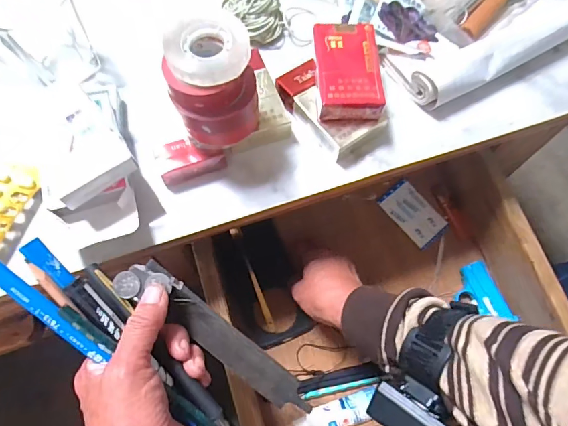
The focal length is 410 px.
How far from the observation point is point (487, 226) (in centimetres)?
50.8

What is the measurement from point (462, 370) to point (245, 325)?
27.8cm

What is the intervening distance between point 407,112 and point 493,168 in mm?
165

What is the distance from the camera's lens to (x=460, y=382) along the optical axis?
28.0cm

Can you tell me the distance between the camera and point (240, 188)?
0.35 meters

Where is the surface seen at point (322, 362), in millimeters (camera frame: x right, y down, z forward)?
(46, 179, 490)

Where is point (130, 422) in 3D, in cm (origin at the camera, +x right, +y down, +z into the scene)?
(-8.7, 11.9, 23.3)

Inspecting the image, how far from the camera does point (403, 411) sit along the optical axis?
1.033 ft

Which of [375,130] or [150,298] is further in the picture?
[375,130]

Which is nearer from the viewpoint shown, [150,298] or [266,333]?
[150,298]

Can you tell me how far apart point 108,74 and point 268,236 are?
256 mm

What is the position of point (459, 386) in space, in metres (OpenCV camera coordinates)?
(0.120, 0.119, 0.280)

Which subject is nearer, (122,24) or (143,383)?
(143,383)

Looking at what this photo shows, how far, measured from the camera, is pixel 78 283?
0.26 metres

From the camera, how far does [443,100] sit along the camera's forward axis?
36.0 centimetres

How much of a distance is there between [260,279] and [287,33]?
0.28 meters

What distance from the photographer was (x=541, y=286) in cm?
44.8

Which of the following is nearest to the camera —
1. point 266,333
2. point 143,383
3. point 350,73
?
point 143,383

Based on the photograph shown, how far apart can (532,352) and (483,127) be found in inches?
8.32

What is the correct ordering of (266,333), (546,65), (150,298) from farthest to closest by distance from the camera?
(266,333) → (546,65) → (150,298)

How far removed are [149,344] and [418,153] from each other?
26.8 cm

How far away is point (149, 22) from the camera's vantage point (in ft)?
1.41

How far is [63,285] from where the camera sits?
0.872 ft
